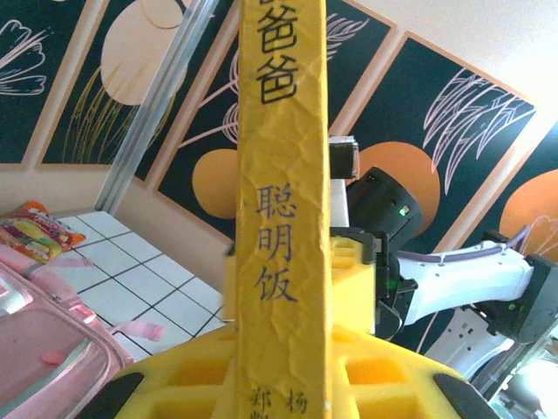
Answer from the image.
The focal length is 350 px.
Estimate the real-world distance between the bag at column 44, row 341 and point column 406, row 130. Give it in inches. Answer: 29.1 in
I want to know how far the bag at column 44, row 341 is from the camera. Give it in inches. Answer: 15.5 in
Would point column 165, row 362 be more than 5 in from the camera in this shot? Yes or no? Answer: no
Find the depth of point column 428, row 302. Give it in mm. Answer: 360 mm
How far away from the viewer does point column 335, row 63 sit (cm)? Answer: 75.8 cm
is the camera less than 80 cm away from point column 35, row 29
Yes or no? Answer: yes
